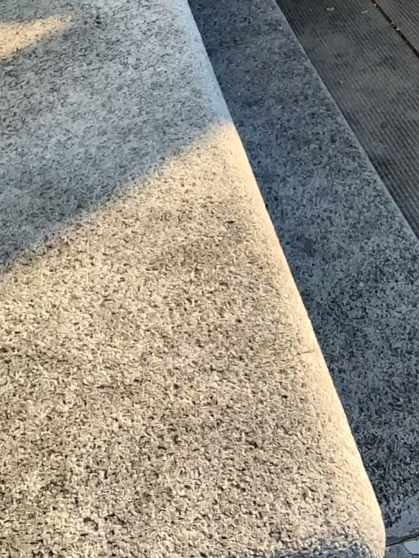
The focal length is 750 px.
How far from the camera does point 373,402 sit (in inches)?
57.4

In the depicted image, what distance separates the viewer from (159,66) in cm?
133

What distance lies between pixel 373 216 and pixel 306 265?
258mm

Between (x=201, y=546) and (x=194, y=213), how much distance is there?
472 mm

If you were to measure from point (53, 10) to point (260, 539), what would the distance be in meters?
1.22

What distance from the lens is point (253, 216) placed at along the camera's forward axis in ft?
3.40

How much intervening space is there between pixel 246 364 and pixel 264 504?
169 mm

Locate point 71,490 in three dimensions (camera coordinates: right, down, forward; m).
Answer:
(-0.14, 0.21, 0.78)

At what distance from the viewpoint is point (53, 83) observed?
1332mm

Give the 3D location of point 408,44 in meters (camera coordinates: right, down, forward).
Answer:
(0.70, -0.82, 2.54)

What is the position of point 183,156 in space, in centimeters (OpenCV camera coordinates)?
(-4, -19, 114)

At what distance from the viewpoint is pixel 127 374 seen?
0.87 meters

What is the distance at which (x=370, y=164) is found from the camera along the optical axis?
209cm

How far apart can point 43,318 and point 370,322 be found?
33.3 inches

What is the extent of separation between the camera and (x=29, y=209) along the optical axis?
1.09 metres

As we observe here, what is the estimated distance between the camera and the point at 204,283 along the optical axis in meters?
0.96

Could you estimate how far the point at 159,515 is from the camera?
0.75 meters

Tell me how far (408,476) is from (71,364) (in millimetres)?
735
